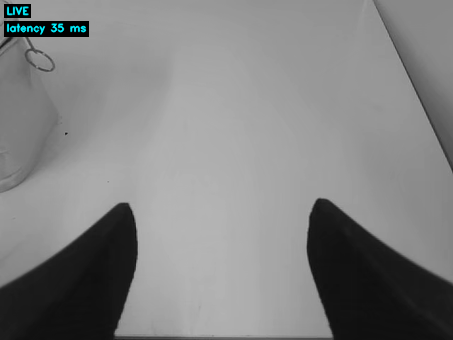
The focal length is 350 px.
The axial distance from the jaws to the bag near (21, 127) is two hundred twenty-three millimetres.
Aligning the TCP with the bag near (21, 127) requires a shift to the left.
